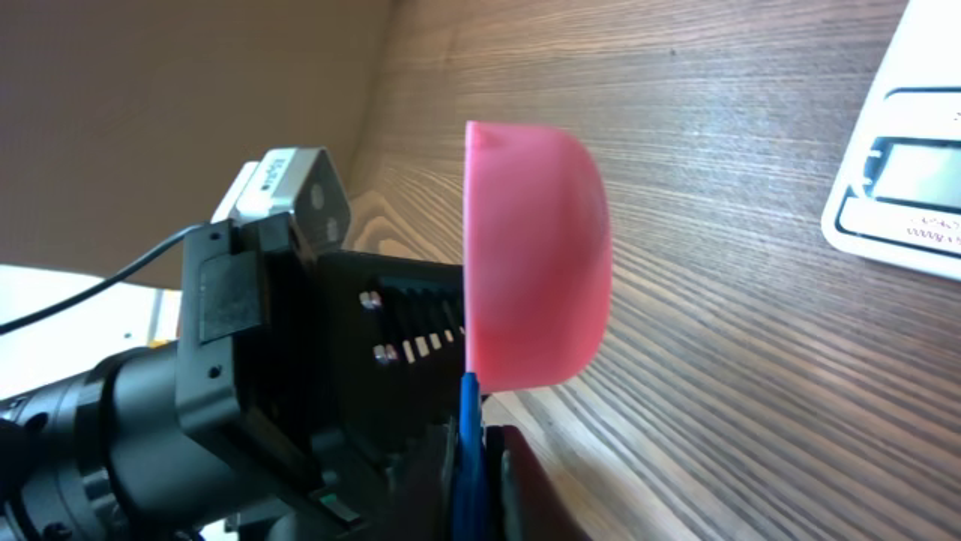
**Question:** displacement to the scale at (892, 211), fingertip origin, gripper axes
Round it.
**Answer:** To touch the scale, the robot must shift its gripper 0.15 m to the right, 0.02 m up and 0.10 m forward.

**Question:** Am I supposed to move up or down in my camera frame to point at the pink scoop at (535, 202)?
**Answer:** To point right at the pink scoop, the image-frame shift for the gripper is up.

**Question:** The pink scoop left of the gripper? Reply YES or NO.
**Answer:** NO.

